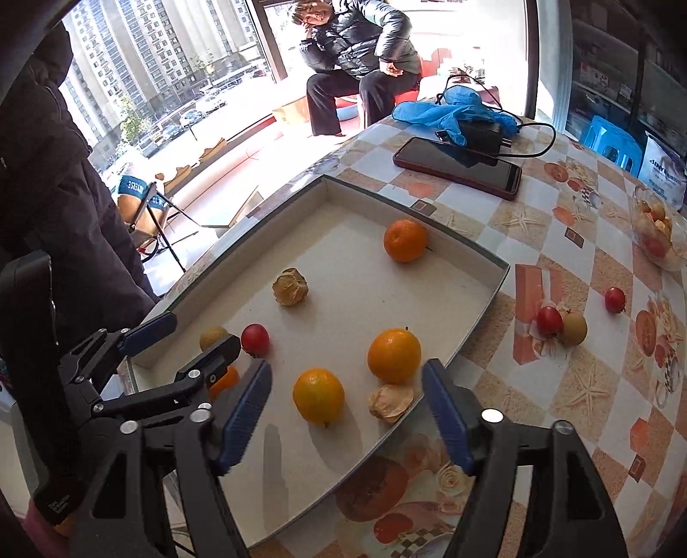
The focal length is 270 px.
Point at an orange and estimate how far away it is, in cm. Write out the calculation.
Position in the image: (404, 237)
Endpoints: (383, 240), (427, 240)
Size in pixels = 427 − 383 = 44 px
Physical size ≈ 3.6 cm
Distance = focal length × physical size ÷ size in pixels = 270 × 3.6 ÷ 44 = 22.1 cm
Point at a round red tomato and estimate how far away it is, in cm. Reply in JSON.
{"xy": [253, 338], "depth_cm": 19.0}
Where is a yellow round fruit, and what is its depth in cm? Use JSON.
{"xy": [318, 390], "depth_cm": 15.1}
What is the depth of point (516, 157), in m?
0.279
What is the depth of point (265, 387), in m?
0.108
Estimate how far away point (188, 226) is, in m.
1.312
